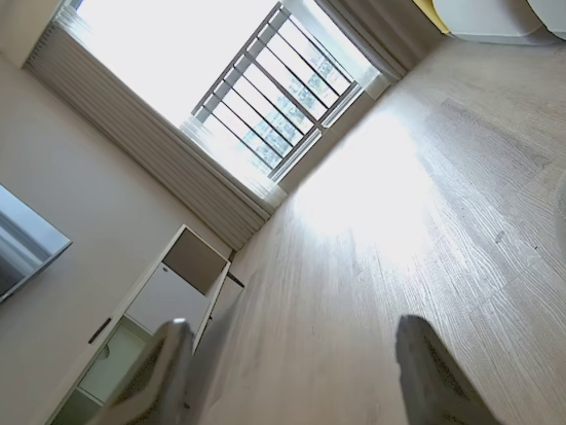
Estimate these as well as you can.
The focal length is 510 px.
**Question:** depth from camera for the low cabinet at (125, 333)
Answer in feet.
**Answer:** 6.2 ft

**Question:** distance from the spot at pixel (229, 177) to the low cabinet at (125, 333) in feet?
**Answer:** 6.4 ft

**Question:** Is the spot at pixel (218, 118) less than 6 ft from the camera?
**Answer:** no

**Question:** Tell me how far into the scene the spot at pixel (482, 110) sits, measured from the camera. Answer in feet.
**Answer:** 6.0 ft

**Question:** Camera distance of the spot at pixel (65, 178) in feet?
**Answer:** 9.7 ft

